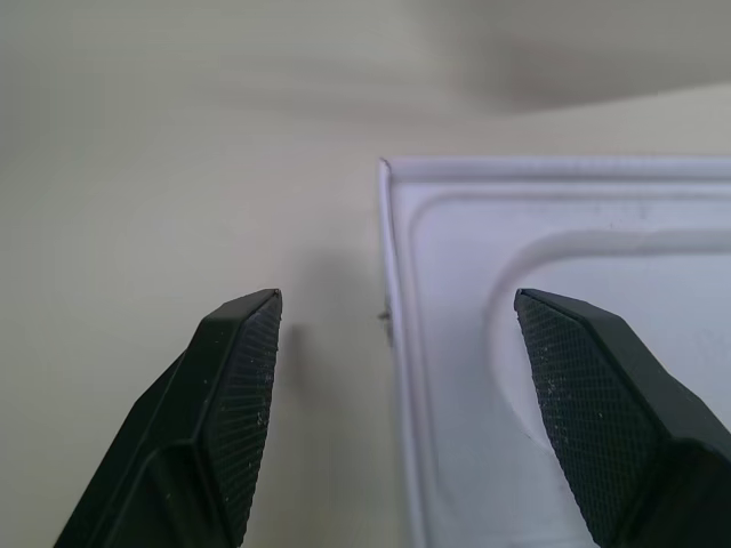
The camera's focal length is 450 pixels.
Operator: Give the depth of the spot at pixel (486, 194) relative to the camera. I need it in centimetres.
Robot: 12.7
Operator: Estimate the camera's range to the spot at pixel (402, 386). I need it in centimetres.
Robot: 10.3
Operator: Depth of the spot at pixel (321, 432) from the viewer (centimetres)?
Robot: 9.9
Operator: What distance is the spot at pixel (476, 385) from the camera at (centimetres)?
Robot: 10.4
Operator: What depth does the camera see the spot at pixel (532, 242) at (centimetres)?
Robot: 12.2
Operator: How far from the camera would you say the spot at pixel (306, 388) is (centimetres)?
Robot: 10.4
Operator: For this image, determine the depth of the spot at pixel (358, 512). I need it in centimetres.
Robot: 9.2
